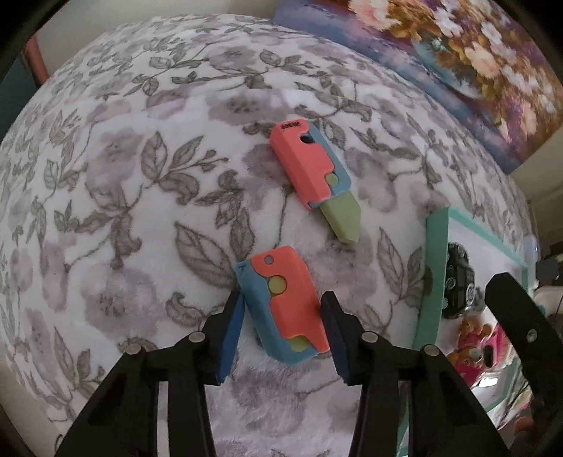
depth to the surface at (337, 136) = 17.7 cm
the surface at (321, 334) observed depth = 11.5 cm
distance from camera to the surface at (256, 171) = 15.6 cm
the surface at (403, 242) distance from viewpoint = 16.5 cm
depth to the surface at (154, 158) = 14.5 cm
